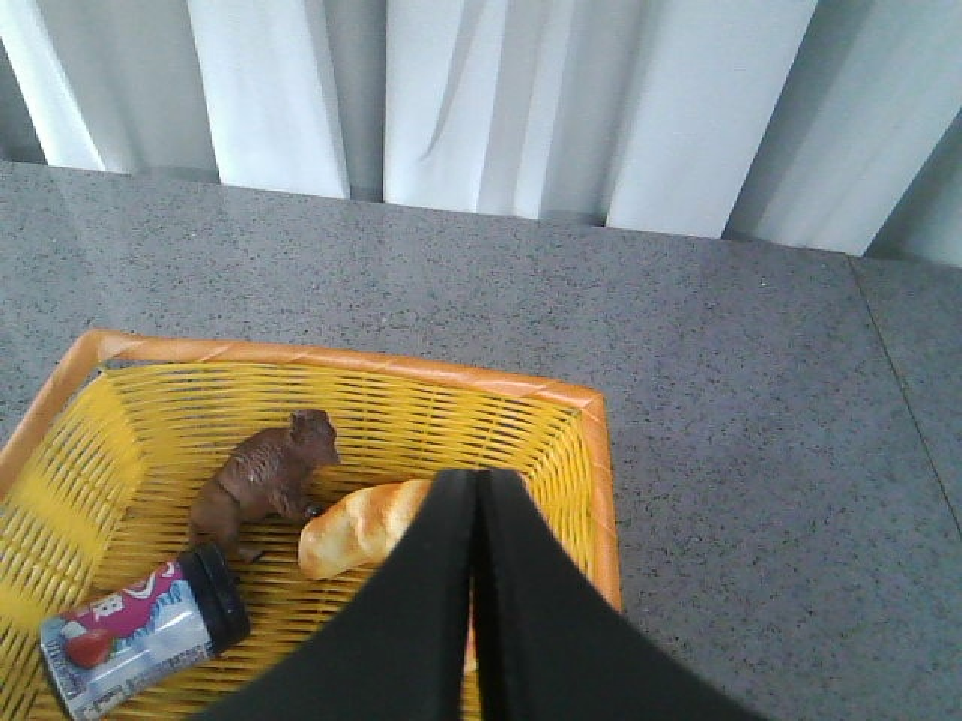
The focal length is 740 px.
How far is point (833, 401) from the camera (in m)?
0.513
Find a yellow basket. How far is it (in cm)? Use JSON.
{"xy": [108, 458], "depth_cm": 39.5}
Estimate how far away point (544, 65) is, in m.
0.501
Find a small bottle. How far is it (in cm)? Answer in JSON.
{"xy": [111, 646], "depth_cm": 31.5}
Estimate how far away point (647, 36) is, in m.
0.486
